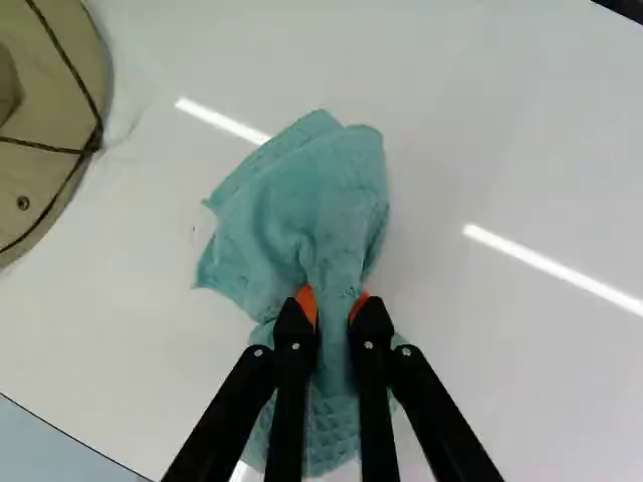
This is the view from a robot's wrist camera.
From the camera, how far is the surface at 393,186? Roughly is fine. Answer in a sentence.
The image puts the surface at 393,186 at a depth of 8 inches.

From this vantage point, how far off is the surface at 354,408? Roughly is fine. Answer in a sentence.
Relative to the camera, the surface at 354,408 sits at a depth of 5 inches.

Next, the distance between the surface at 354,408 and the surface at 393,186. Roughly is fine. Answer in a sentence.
A straight line from the surface at 354,408 to the surface at 393,186 would be 7 inches long.

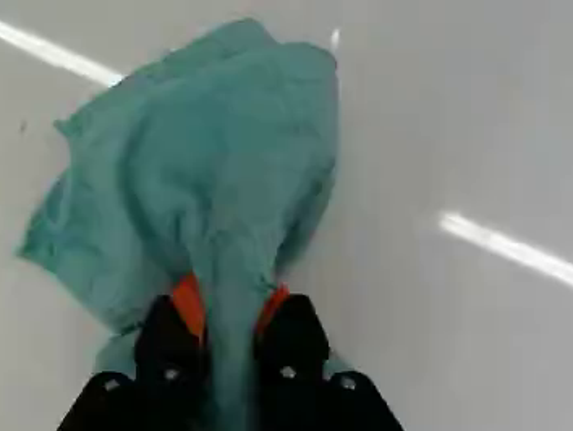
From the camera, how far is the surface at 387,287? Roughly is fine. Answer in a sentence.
The image puts the surface at 387,287 at a depth of 9 inches.

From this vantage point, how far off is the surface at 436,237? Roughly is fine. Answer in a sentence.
Relative to the camera, the surface at 436,237 sits at a depth of 9 inches.

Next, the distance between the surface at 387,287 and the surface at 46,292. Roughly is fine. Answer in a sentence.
A straight line from the surface at 387,287 to the surface at 46,292 would be 7 inches long.

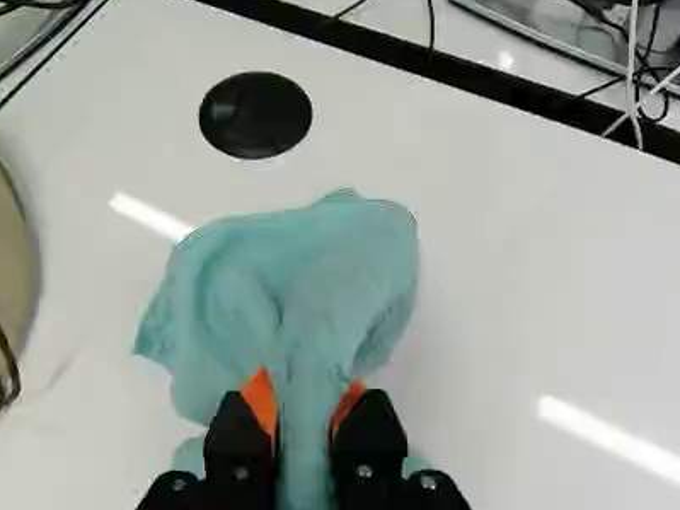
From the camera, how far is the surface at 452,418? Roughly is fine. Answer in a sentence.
The image puts the surface at 452,418 at a depth of 9 inches.

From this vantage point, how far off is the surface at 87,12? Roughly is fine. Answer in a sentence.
Relative to the camera, the surface at 87,12 sits at a depth of 15 inches.

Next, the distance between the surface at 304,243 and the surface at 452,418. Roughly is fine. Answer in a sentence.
A straight line from the surface at 304,243 to the surface at 452,418 would be 6 inches long.

